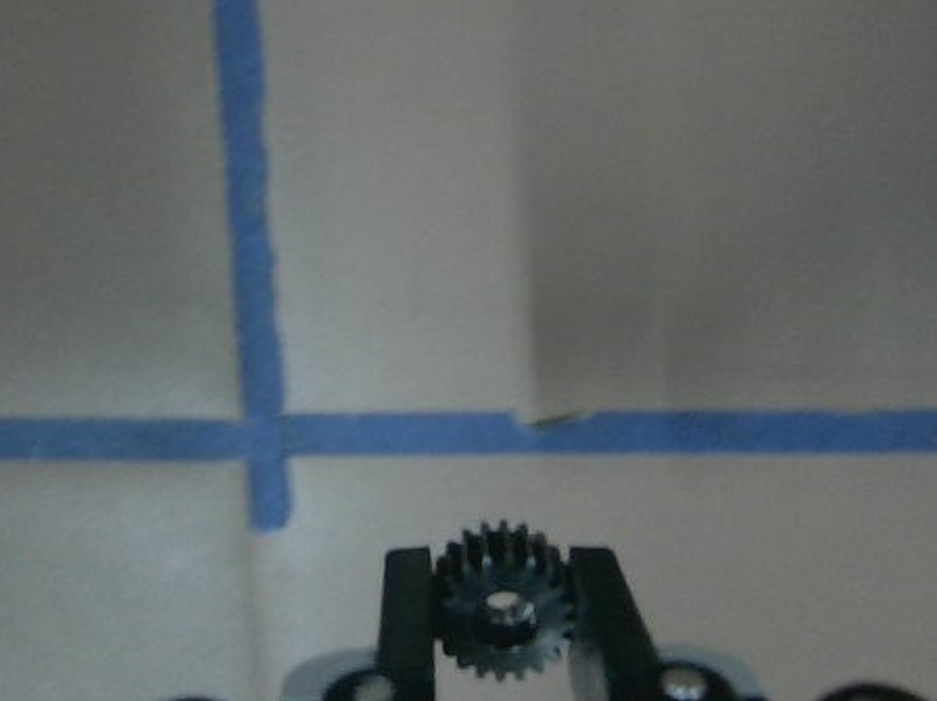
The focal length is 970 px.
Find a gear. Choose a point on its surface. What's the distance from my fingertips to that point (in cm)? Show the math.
Where the fingertips would meet: pixel (499, 610), depth ≈ 16.0 cm
Gear: pixel (503, 620), depth ≈ 14.5 cm
Ahead = object depth - fingertip depth = 14.5 - 16.0 = -1.5 cm
Right of the fingertips ≈ 0.0 cm
Down from the fingertips ≈ -0.4 cm
Distance = sqrt(ahead^2 + right^2 + down^2) = sqrt((-1.5)^2 + 0.0^2 + (-0.4)^2) = 1.6 cm
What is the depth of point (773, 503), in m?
0.195
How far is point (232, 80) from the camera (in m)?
0.191
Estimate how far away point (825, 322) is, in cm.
19.0
